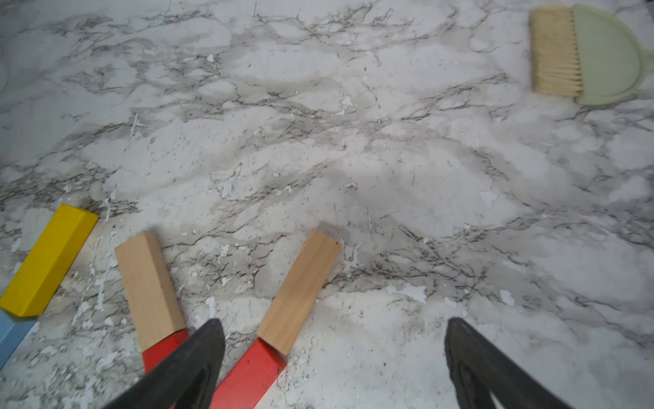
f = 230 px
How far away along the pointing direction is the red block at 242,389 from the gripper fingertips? About 3.0 centimetres along the axis.
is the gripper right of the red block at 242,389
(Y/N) Y
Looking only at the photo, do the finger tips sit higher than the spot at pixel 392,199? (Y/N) N.
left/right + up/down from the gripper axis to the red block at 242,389 It's 6.4 centimetres to the left and 10.1 centimetres down.
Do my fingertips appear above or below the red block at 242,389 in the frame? In the frame, the fingertips are above the red block at 242,389.
